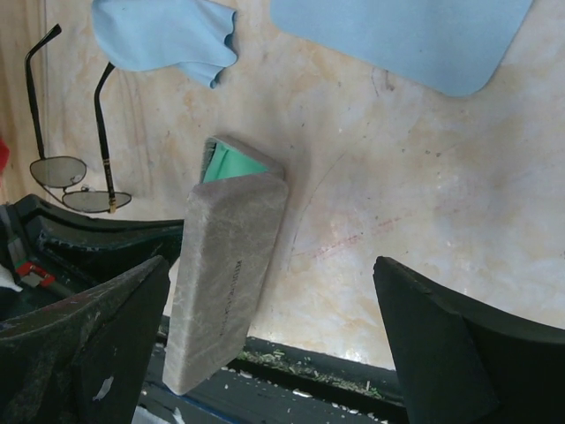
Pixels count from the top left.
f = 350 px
The fingertips would come level with the light-blue cloth at pixel (142, 34) after a forward move of 203 mm.
